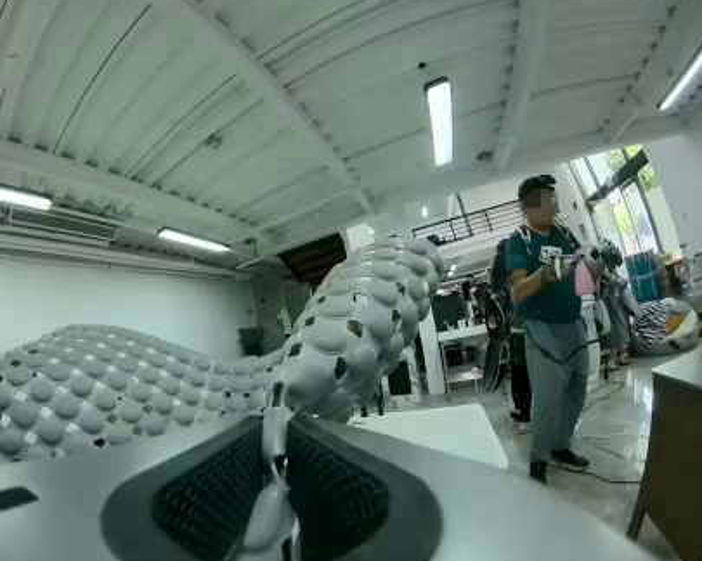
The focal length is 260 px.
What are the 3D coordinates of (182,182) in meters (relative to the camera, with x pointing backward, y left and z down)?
(-2.244, 1.686, -1.053)

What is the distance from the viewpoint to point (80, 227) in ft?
5.978

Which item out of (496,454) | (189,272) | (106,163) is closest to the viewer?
(496,454)

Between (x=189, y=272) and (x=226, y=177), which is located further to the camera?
(x=189, y=272)

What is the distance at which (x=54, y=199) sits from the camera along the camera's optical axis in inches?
58.50

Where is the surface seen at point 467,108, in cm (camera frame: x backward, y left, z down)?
(-234.9, -121.8, -166.6)

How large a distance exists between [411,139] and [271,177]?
5.197 feet

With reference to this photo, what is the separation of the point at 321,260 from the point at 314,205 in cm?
205.9

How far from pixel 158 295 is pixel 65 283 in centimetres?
147.7

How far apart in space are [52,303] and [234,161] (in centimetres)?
280.6

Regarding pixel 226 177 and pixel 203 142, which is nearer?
pixel 203 142

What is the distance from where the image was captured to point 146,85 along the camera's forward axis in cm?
112.0

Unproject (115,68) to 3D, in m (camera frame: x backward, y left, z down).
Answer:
(-0.895, 1.298, -1.332)

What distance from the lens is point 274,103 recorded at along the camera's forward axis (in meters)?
1.550

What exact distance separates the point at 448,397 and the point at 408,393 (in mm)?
530

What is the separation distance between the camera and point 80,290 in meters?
2.187

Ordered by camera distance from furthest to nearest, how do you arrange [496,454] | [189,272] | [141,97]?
[189,272], [141,97], [496,454]

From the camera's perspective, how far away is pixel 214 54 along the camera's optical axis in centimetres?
115.6

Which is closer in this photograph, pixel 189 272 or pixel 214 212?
pixel 214 212

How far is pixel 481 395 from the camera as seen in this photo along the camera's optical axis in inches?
119.26

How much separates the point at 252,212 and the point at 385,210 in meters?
1.958

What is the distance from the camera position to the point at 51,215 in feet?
4.810

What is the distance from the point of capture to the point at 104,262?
2.485 metres
